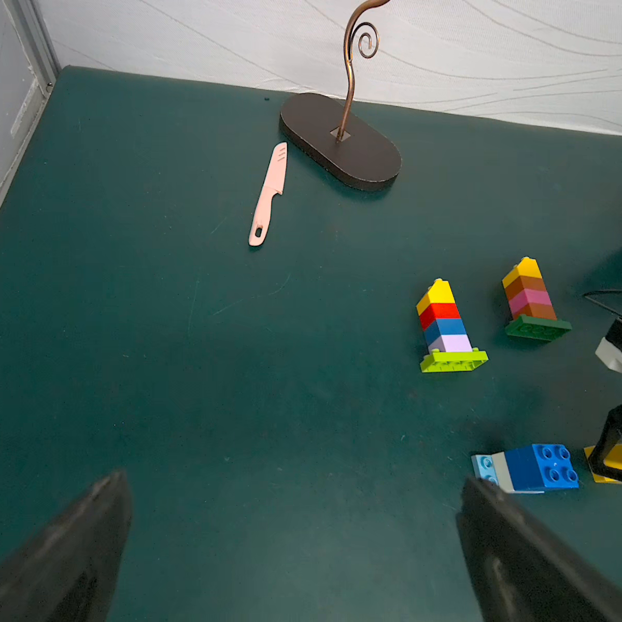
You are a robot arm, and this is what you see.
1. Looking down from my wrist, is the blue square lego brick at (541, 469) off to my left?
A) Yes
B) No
B) No
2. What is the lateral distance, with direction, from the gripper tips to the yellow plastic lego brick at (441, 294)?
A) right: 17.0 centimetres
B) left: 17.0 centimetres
A) right: 17.0 centimetres
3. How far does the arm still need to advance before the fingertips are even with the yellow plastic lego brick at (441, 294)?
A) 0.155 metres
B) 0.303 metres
B) 0.303 metres
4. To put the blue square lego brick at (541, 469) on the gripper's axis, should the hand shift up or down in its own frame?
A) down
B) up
A) down
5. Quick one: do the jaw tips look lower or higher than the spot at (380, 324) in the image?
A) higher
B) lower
B) lower
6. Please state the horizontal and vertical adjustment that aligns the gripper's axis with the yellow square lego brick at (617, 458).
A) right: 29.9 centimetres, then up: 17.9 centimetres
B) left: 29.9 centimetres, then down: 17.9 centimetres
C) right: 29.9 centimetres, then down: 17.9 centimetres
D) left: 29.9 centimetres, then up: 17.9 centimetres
C) right: 29.9 centimetres, then down: 17.9 centimetres
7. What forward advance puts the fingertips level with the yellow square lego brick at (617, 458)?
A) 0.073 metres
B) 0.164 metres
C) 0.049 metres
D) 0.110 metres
B) 0.164 metres
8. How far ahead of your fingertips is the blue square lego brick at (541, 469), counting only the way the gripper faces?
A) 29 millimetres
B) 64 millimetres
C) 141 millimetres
C) 141 millimetres
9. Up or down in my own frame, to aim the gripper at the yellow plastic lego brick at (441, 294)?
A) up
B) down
B) down
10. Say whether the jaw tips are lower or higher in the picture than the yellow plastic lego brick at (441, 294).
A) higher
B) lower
B) lower
